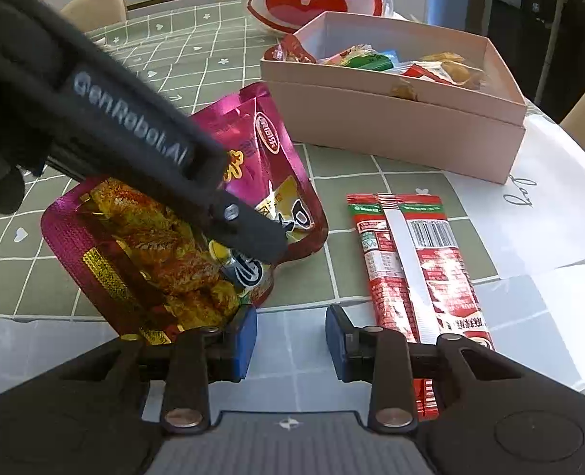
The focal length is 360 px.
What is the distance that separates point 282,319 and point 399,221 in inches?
3.56

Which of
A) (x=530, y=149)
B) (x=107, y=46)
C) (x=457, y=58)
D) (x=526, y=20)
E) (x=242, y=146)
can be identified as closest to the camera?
(x=242, y=146)

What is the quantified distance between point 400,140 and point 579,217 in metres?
0.160

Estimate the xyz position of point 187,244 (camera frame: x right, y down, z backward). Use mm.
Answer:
(-41, 3, -136)

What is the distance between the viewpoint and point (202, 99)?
0.350m

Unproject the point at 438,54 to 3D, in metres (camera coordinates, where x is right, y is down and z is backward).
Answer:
(0.156, -0.194, -0.320)

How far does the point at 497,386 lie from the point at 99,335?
0.186 meters

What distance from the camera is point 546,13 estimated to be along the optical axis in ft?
4.710

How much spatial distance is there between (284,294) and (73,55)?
5.97 inches

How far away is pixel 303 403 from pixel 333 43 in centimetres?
38.8

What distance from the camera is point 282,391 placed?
0.496ft

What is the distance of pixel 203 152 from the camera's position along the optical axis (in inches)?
3.57

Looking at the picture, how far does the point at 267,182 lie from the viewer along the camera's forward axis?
15.3 centimetres

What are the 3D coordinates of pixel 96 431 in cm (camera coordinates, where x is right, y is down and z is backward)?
(-3.3, 3.3, -4.7)

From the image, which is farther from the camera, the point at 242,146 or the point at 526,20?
the point at 526,20

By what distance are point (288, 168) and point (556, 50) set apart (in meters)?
2.490

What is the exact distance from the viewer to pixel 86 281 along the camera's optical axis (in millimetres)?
122

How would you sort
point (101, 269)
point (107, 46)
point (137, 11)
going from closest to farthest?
point (101, 269) → point (107, 46) → point (137, 11)

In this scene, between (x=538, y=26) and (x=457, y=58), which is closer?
(x=457, y=58)

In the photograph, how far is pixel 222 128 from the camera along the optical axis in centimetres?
13.7

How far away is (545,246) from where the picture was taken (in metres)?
0.198

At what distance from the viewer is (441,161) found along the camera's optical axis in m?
0.248
